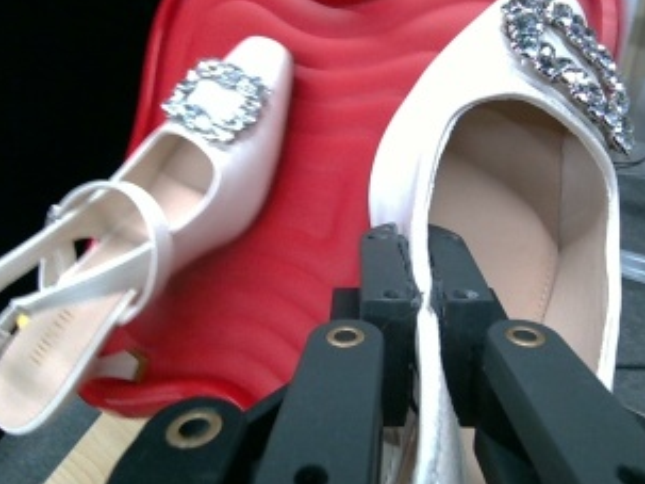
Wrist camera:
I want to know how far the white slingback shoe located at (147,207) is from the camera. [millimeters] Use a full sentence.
The white slingback shoe located at (147,207) appears at a camera distance of 217 mm.

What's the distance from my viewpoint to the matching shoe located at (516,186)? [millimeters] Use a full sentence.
Judging by eye, the matching shoe located at (516,186) is 158 mm from the camera.

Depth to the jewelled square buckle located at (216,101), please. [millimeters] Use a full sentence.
The photo places the jewelled square buckle located at (216,101) at a depth of 241 mm.

